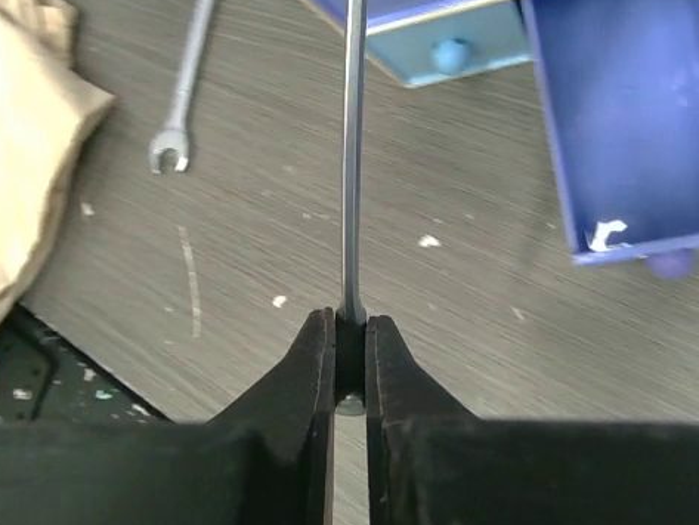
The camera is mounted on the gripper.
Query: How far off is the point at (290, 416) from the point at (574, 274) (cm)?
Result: ~25.3 centimeters.
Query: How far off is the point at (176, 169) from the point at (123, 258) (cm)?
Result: ~8.2 centimeters.
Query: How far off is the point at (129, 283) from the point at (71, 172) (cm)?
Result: ~10.5 centimeters.
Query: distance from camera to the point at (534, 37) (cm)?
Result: ~23.9 centimeters.
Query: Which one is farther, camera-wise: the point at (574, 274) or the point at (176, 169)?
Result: The point at (176, 169).
